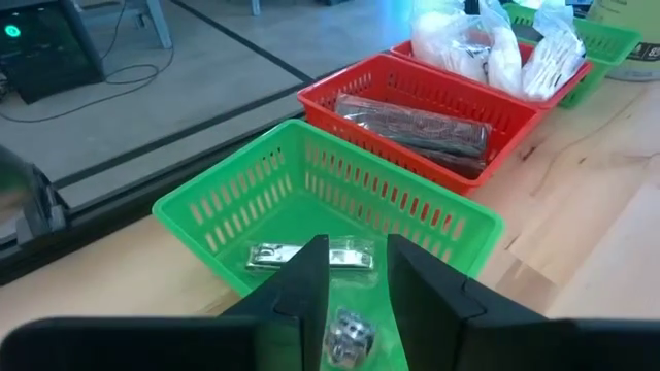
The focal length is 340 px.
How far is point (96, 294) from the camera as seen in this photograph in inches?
7.91

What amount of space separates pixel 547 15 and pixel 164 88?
2315mm

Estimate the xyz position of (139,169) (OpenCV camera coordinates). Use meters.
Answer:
(-0.914, -0.091, 1.576)

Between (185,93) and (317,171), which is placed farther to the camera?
(185,93)

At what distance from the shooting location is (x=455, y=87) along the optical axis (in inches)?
10.97

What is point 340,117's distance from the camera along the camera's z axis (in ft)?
0.778

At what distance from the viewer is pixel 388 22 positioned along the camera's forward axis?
3003 millimetres

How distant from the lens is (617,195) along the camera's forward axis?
26.1 cm

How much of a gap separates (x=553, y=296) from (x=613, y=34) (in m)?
0.341

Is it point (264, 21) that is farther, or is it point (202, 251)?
point (264, 21)

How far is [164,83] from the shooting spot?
219.4cm

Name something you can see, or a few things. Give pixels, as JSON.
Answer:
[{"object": "small silver packet", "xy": [349, 337]}]

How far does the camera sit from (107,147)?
5.565 ft

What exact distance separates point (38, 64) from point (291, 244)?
8.530 ft

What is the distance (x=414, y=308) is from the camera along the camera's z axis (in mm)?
80

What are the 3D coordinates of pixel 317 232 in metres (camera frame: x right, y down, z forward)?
(-0.011, 0.031, 0.234)

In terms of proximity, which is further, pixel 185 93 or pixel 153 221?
pixel 185 93

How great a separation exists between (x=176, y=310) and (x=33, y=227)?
108 mm
